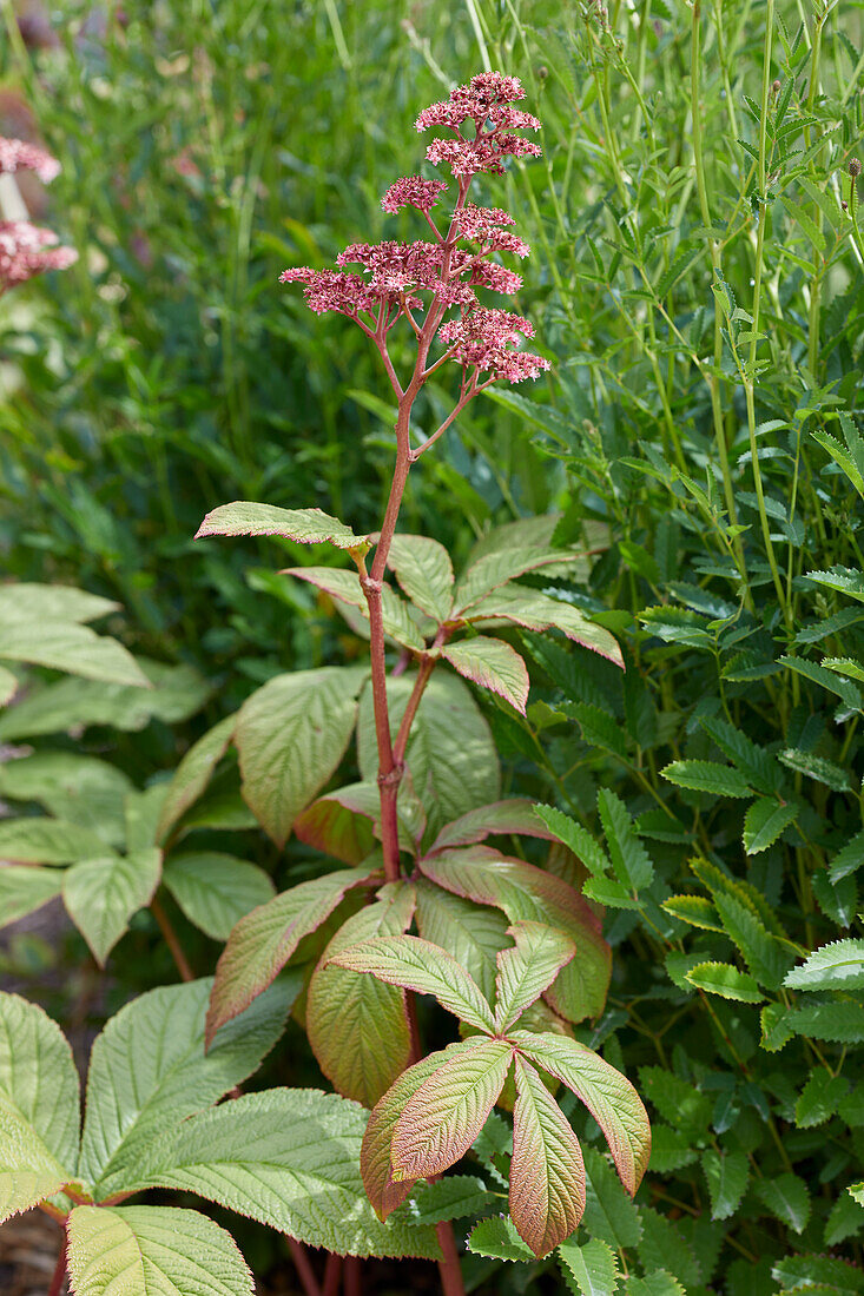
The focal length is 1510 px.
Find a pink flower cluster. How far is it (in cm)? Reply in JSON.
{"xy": [492, 344], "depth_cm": 91.8}
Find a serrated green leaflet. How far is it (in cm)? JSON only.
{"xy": [283, 1169], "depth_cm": 98.0}
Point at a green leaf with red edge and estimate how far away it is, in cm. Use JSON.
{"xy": [361, 1006], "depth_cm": 100.6}
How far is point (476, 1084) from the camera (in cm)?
87.5
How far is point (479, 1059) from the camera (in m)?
0.890
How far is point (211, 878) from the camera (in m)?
1.327
